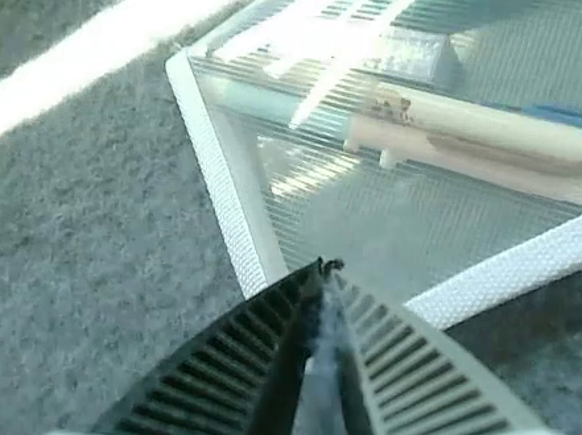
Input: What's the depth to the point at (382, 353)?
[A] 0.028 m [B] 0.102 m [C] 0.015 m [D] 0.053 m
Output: B
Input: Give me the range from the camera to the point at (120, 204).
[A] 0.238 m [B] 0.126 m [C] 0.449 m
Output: A
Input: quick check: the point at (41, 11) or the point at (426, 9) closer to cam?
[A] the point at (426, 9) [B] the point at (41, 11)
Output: A
